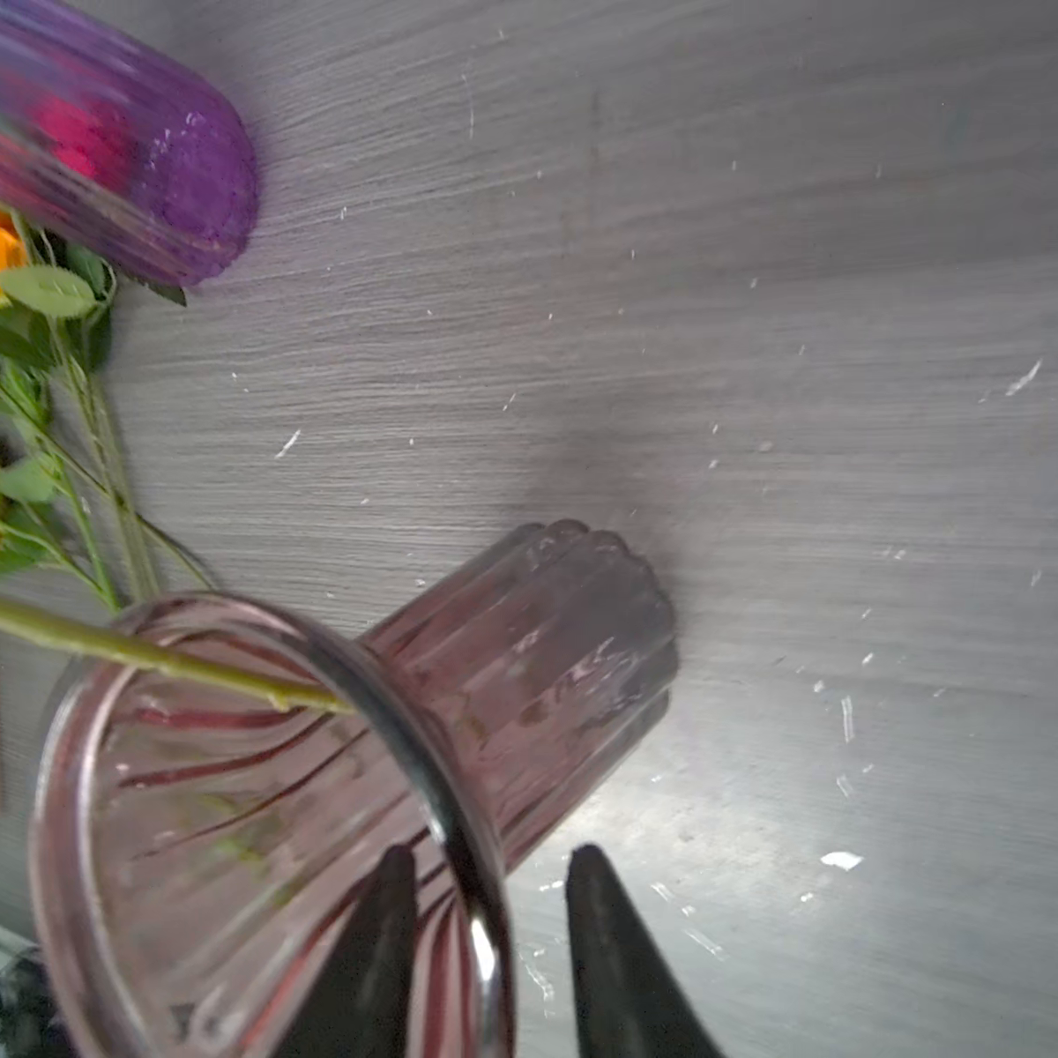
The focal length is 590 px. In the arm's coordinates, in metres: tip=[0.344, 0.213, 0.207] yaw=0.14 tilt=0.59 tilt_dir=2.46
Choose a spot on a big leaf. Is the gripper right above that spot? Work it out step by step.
Big leaf: at (48, 288)
Where the gripper would land: (512, 871)
Error right in the picture ≈ -0.382 m
Error up in the picture ≈ 0.179 m
Picture right, in the arm's axes = (cos(yaw), sin(yaw)) = (cos(0.14), sin(0.14)) = (0.990, 0.140)
Picture up, in the arm's axes = (-sin(yaw), cos(yaw)) = (-0.140, 0.990)
Move = error right × picture right + error up × picture up = -0.382 × (0.990, 0.140) + 0.179 × (-0.140, 0.990) = (-0.403, 0.124) m
New position = tip + move = (0.344, 0.213) + (-0.403, 0.124) = (-0.059, 0.337) m
Length of the move = √((-0.403)² + 0.124²) = 0.422 m
Lined up (within 0.02 m)? 0.422 ≥ 0.02, so no
